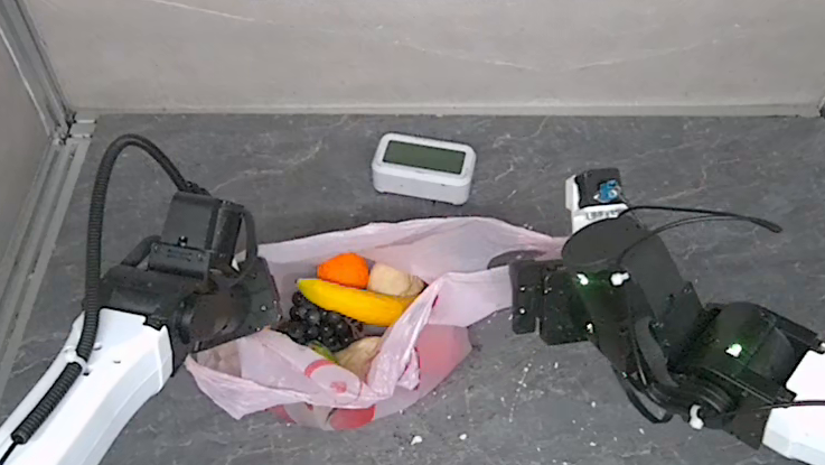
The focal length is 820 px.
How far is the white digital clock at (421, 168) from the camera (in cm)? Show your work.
Physical span ≈ 13.9 cm
Endpoints: (371, 160), (471, 176)
Apparent span = sqrt((471 - 371)^2 + (176 - 160)^2) = 101 px
Distance = focal length * physical span / apparent span = 820 * 13.9 / 101 = 112.9 cm
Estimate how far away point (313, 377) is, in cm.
77.0
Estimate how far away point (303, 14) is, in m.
1.146
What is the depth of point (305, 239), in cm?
83.5
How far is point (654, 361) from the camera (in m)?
0.554
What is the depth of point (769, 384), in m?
0.507
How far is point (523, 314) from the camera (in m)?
0.696
